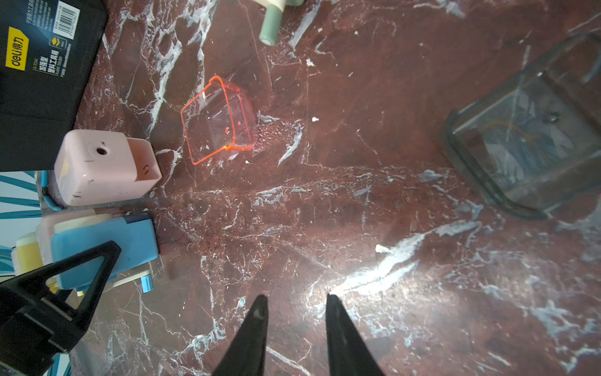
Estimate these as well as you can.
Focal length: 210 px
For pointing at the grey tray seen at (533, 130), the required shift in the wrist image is up.
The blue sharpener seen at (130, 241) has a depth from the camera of 25.4 centimetres.
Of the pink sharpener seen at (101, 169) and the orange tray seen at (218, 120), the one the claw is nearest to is the orange tray.
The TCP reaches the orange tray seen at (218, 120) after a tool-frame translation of 8.0 centimetres left, 4.7 centimetres up and 15.5 centimetres forward.
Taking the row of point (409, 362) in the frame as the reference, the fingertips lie above it.
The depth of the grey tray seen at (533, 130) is 10.8 centimetres.
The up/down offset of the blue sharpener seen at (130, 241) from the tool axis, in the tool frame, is 8.2 centimetres down.
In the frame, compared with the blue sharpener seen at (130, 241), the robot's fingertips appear lower.
